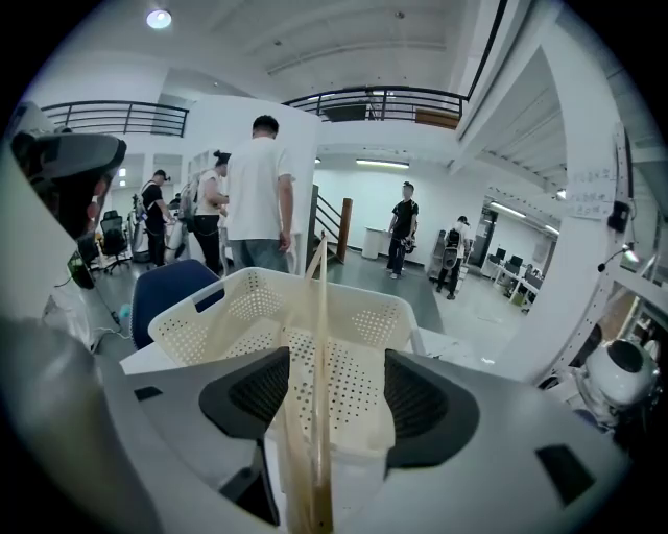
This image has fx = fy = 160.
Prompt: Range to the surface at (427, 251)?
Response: Depth: 3.77 m.

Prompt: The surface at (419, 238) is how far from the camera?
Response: Its depth is about 3.73 m.

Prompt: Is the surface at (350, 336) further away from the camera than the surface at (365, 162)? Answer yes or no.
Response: no

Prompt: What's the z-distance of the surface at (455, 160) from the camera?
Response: That's 2.16 m.

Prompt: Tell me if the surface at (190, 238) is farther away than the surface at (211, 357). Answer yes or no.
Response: yes

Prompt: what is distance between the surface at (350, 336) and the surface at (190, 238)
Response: Approximately 2.79 m.

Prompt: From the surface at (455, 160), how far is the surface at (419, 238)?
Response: 2.02 m or so.

